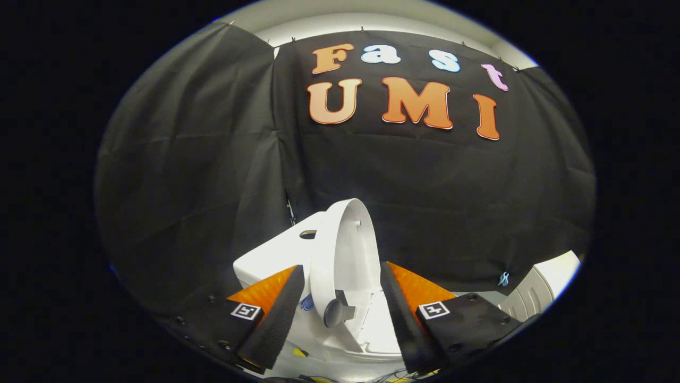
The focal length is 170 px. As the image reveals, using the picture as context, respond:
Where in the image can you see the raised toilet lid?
(346, 250)

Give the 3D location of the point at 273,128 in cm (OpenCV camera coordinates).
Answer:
(-45.5, -51.4, 97.1)

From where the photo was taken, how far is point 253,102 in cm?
80.1

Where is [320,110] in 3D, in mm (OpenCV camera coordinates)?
(-149, -613, 921)

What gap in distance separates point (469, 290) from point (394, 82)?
1.682m

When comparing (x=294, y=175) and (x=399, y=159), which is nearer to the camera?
(x=399, y=159)

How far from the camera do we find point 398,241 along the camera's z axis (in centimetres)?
95.8

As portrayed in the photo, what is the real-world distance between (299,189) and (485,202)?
3.766ft

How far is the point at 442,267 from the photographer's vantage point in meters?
0.910

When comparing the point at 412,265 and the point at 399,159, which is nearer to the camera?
the point at 399,159

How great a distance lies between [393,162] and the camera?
87.2 centimetres

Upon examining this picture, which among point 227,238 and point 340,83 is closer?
point 227,238

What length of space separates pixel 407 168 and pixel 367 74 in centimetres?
70.0

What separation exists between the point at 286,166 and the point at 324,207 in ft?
1.251

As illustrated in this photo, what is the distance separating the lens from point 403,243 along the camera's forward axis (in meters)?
0.953

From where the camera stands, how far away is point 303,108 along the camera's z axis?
0.953 m

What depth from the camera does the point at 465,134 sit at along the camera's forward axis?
711 mm

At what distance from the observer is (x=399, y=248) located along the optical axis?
0.966m
